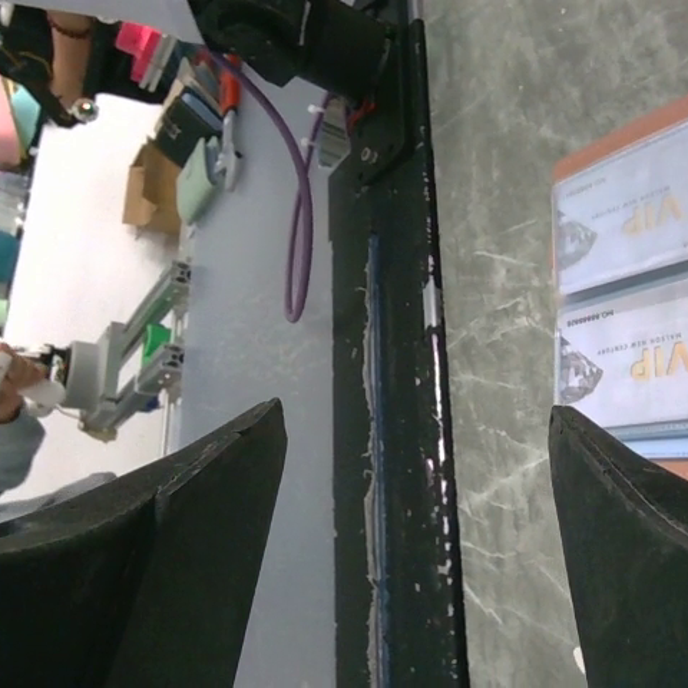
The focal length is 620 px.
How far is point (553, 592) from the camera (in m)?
0.274
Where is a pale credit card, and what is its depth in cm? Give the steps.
Position in the image: (660, 344)
Opposite edges: (650, 287), (664, 421)
Size in pixels = √((664 - 650)² + (421 - 287)²) = 135 px
True size ≈ 5.4 cm
Depth = focal length × true size / size in pixels = 620 × 5.4 / 135 = 24.8 cm
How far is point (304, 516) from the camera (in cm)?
45.8
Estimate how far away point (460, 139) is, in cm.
39.6
